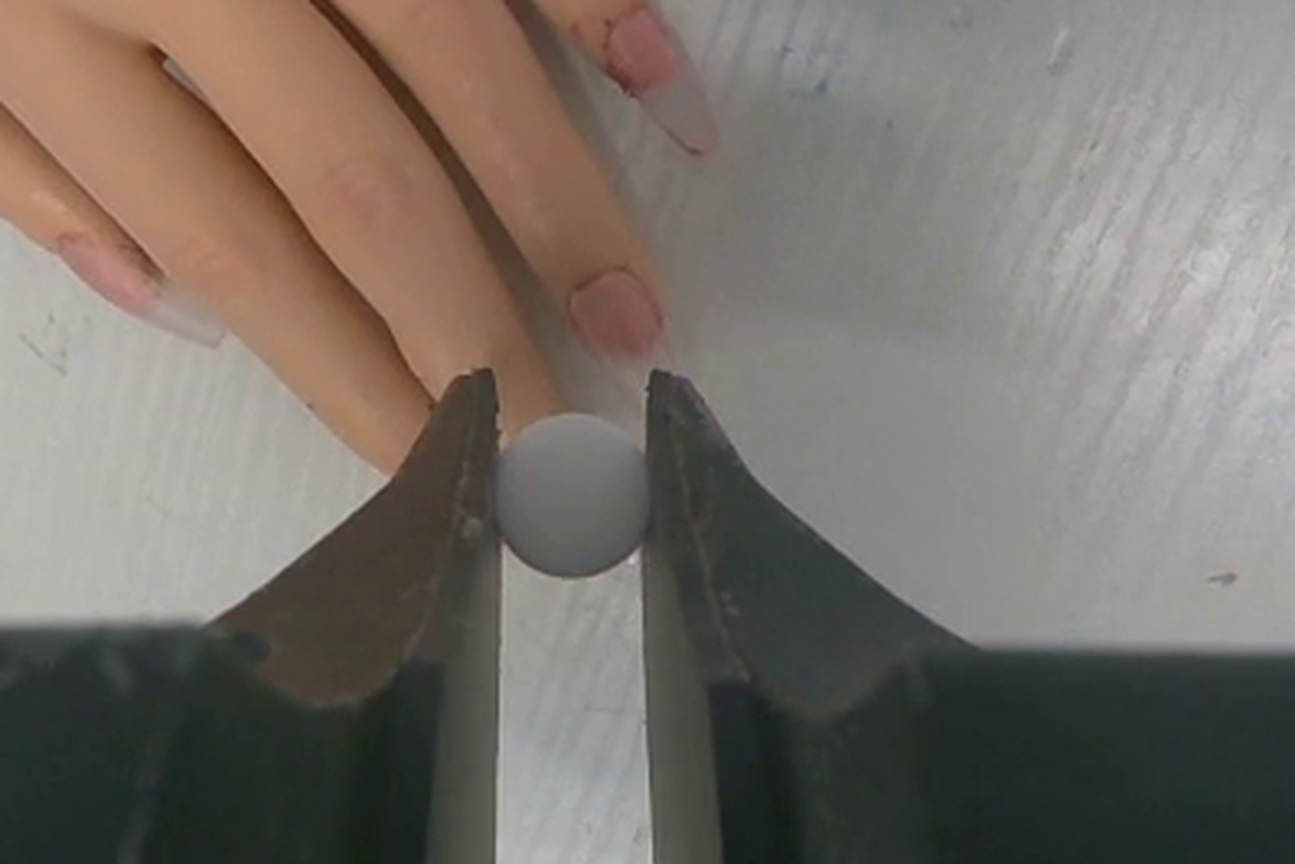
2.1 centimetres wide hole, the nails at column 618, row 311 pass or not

yes

